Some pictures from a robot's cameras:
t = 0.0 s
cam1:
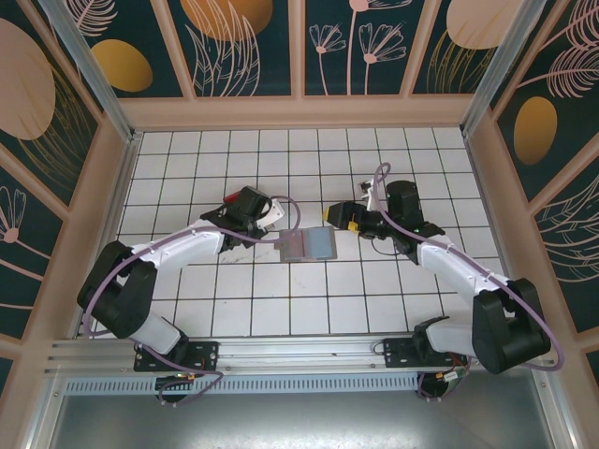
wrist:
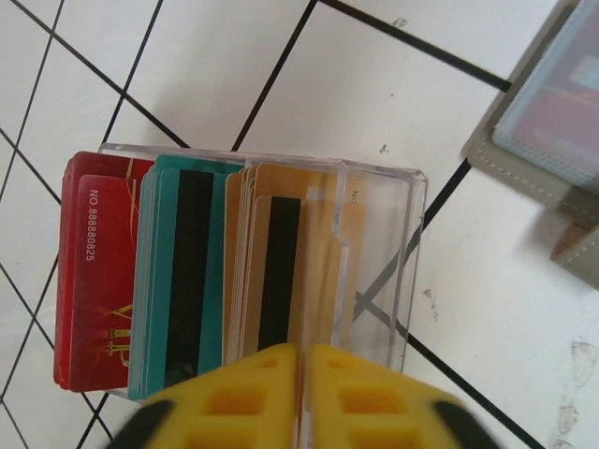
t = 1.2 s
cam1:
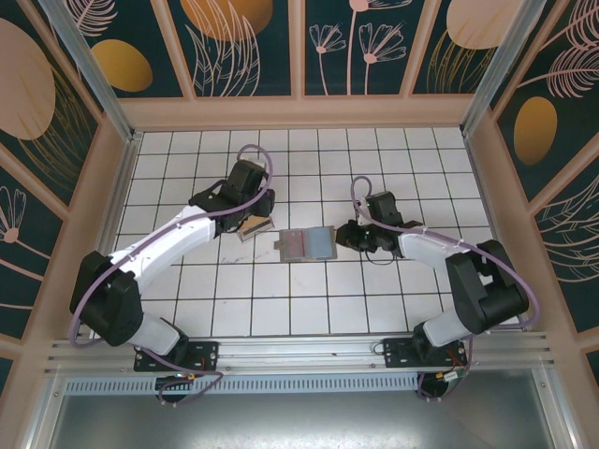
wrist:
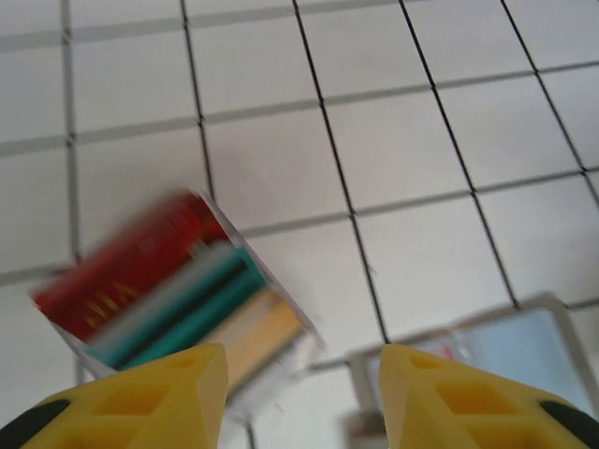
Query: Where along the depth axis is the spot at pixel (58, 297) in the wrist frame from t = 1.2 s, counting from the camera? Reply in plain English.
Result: Its depth is about 17.7cm.
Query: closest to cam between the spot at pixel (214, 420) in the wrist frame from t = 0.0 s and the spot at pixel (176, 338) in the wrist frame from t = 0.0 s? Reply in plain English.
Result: The spot at pixel (214, 420) in the wrist frame from t = 0.0 s, I think.
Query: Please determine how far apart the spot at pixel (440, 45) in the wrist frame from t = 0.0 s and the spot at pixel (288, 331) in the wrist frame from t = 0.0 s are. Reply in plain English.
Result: The distance is about 12.3cm.
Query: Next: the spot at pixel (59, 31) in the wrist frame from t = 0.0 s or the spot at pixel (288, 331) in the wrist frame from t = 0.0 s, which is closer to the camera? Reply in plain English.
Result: It's the spot at pixel (288, 331) in the wrist frame from t = 0.0 s.
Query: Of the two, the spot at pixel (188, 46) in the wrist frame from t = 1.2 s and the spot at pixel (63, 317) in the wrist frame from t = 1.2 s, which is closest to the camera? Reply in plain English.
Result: The spot at pixel (63, 317) in the wrist frame from t = 1.2 s is closer to the camera.
